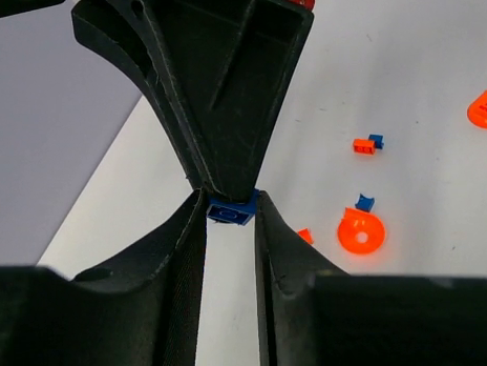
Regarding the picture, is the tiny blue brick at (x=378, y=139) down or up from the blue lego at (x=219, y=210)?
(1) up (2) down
(1)
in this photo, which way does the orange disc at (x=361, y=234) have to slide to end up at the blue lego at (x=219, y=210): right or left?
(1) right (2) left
(2)
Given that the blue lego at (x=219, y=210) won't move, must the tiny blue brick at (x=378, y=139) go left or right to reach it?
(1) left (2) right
(1)
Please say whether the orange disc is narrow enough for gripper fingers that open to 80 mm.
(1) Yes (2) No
(1)
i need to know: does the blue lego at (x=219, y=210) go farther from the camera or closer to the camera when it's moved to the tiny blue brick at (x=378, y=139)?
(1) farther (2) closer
(1)
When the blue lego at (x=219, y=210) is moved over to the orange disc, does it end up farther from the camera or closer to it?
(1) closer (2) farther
(2)
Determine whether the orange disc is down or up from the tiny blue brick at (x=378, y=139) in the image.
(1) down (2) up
(1)
